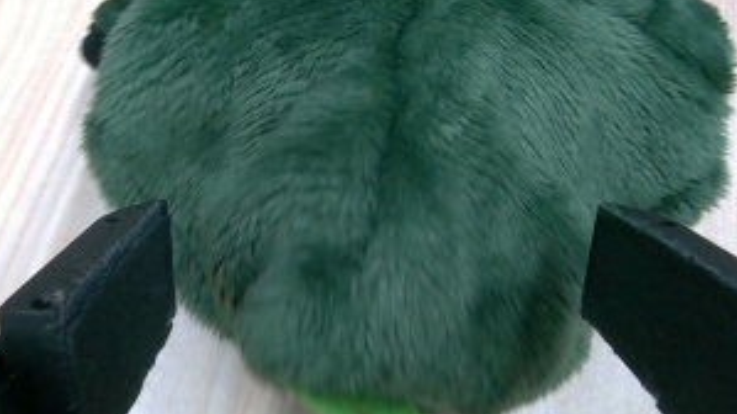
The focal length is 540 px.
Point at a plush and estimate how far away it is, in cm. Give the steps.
Location: (403, 149)
Edge pixels: (89, 162), (725, 162)
Span in the image = 725 - 89 = 636 px
Real span ≈ 13.1 cm
Distance = focal length × real span / span in the image = 540 × 13.1 / 636 = 11.1 cm
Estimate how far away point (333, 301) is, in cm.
10.5
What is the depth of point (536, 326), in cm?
9.4
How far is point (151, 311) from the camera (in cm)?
8.7
